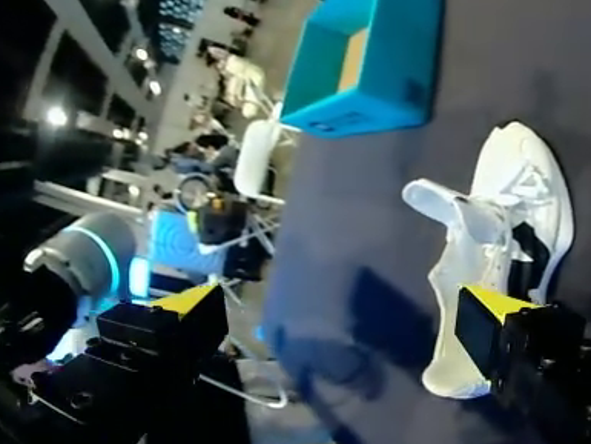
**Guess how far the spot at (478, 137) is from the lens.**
14.5 in

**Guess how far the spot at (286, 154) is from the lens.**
128.9 in

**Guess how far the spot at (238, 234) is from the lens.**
113.8 in

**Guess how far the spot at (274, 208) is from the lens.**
125.9 in

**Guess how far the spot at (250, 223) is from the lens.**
119.3 in

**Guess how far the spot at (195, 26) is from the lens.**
219.5 in

